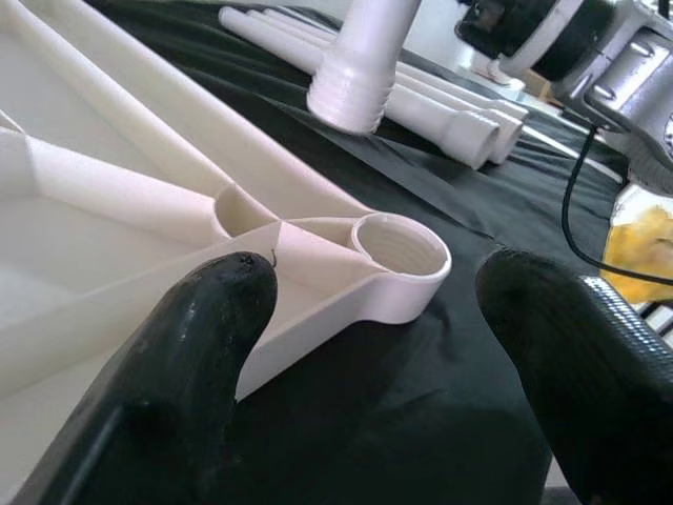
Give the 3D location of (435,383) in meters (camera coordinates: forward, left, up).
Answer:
(0.221, -0.049, -0.067)

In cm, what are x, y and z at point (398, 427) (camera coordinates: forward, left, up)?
(19.4, -2.6, -7.9)

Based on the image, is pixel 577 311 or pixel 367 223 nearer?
pixel 577 311

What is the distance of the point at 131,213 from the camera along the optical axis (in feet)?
0.761

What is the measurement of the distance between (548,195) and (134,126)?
1.481 ft

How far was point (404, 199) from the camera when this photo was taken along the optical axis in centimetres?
37.7

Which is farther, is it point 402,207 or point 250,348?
point 402,207

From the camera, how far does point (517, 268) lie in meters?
0.085

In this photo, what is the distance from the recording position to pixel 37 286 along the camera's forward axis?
7.32 inches

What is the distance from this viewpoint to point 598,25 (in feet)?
0.743

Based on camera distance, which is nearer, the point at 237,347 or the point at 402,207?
the point at 237,347

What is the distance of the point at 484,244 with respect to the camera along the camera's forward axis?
36.0 centimetres

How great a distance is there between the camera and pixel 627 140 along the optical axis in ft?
0.796

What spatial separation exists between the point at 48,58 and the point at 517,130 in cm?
47.9

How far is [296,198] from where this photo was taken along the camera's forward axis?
28.4 cm

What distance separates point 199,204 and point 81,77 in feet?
0.590

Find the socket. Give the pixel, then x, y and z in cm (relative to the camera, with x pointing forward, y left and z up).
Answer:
(399,256), at (26.7, -3.6, -0.2)

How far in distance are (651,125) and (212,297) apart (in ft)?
0.822
